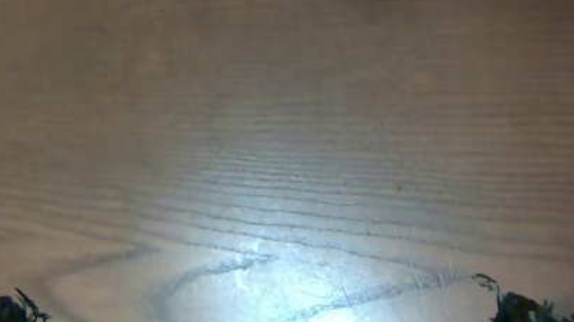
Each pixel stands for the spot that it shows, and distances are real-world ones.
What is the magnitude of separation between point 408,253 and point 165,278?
159 millimetres

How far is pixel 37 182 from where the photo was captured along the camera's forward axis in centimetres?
31.2

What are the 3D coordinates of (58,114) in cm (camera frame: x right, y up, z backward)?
(-15.4, 3.2, -30.1)

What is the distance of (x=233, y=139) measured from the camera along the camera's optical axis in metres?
0.284

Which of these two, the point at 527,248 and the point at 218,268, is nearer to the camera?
the point at 527,248

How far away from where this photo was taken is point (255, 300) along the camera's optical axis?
0.297 m

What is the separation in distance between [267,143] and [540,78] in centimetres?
15.0

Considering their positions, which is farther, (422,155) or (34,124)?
(34,124)

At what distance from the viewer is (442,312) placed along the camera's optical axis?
0.912 feet

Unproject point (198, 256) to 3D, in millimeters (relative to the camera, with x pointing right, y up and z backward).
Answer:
(-59, -63, -300)

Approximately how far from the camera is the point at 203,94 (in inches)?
11.12

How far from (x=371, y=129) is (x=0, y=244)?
280 millimetres

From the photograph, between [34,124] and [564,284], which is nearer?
[564,284]

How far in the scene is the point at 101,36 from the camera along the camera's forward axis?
0.288 m

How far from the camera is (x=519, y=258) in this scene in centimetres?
26.6

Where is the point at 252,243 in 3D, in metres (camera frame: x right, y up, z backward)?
(-0.023, -0.053, -0.292)

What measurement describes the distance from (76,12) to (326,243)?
0.709 ft

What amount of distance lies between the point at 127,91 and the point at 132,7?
0.052m

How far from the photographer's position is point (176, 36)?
0.917 feet

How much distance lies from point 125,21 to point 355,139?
160 mm

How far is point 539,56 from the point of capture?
249 millimetres
